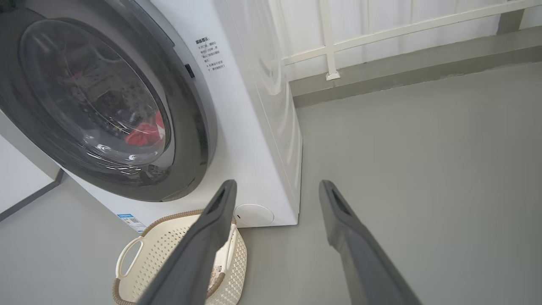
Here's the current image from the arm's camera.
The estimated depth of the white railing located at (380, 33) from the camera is 1090 mm.
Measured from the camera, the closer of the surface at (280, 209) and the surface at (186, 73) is the surface at (186, 73).
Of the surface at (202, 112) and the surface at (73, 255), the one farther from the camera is the surface at (73, 255).
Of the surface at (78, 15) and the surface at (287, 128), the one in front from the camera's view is the surface at (78, 15).
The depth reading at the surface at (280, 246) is 604 mm.
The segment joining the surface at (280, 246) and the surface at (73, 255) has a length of 920 mm.
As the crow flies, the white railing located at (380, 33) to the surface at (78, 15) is 1289 mm.
